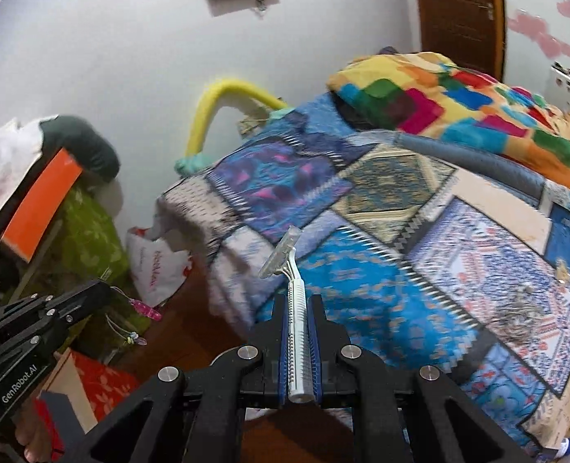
Operator: Which is nearer in depth, the surface at (360, 153) or the surface at (161, 248)?
Robot: The surface at (360, 153).
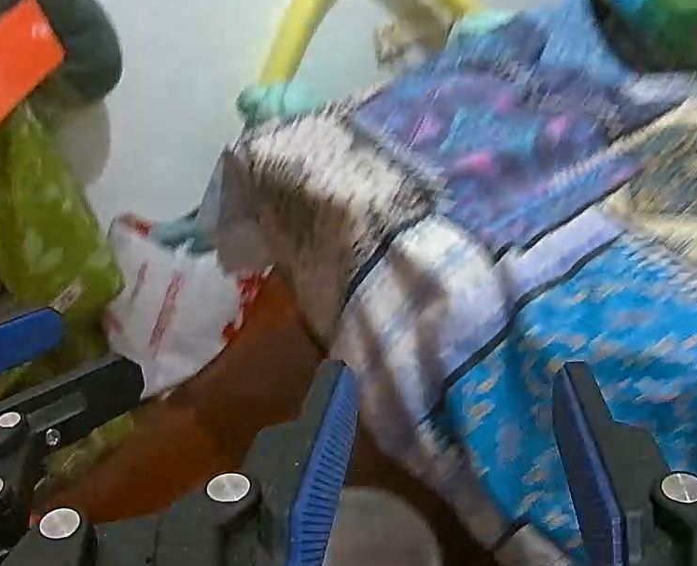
Operator: Which is nearer in depth, the surface at (134, 24) or the surface at (346, 348)?
Robot: The surface at (346, 348).
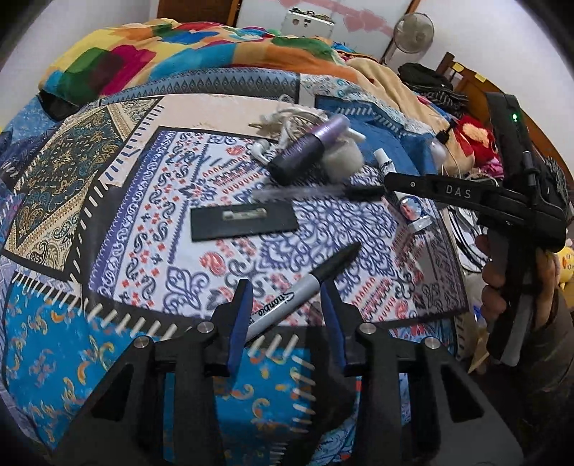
Operator: Which is nearer in depth, the surface at (268, 211) or the surface at (286, 373)?
Robot: The surface at (286, 373).
